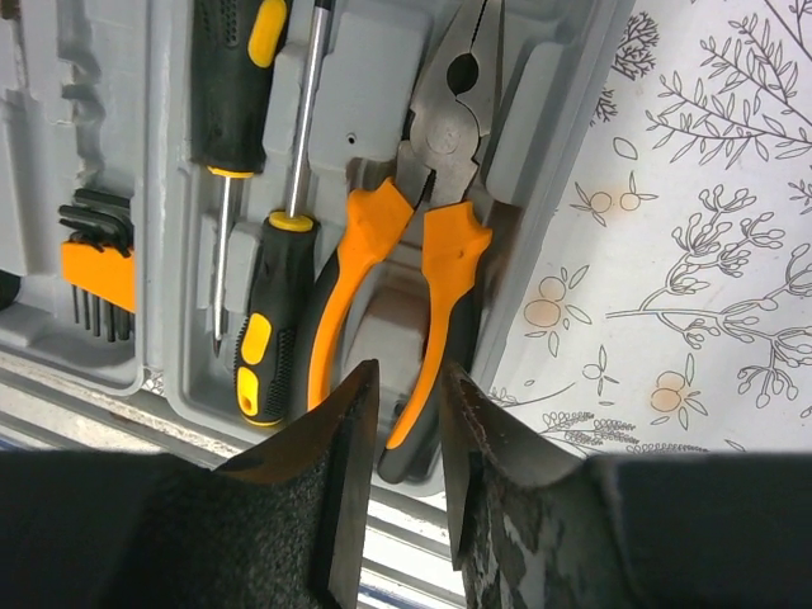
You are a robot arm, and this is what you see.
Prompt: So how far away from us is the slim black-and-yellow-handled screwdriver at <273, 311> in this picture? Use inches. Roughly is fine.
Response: approximately 7 in

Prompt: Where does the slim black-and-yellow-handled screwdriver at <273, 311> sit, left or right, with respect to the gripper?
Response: left

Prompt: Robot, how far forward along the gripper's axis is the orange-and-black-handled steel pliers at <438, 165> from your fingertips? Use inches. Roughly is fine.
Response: approximately 2 in

